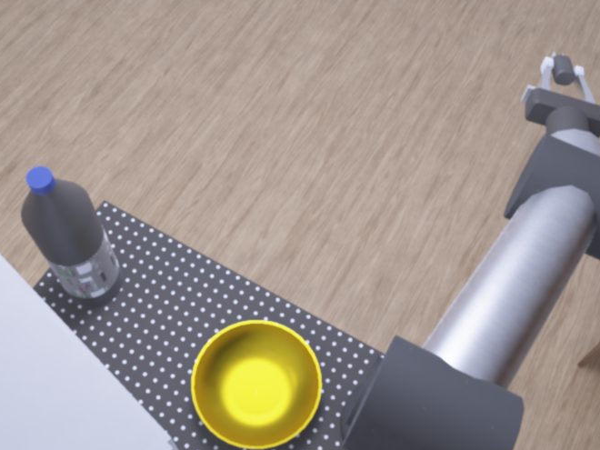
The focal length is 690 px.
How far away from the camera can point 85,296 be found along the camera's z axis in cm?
101.1

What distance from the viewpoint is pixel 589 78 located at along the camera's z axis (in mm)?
2161

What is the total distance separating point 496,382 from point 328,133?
1.519 m

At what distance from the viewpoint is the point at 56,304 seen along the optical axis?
105.0 cm

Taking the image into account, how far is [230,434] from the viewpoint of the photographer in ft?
3.122

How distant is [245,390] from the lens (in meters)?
1.001

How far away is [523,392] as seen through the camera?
1683mm

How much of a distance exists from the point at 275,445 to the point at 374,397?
47.1 cm

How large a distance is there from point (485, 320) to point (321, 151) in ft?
4.730

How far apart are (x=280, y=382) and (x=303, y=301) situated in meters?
0.752

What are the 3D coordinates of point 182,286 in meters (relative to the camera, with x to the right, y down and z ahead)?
(-0.185, 0.097, 1.076)

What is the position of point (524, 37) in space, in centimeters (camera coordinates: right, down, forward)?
(71.8, -60.0, 222.6)

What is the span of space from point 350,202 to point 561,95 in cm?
107.8

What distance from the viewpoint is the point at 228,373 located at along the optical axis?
1011mm

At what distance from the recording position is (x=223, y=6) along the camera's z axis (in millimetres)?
2218

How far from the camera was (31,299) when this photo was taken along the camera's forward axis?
1.464 ft

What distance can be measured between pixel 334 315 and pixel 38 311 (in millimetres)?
1341

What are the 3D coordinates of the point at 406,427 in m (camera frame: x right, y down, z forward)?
(0.078, 0.148, 0.500)
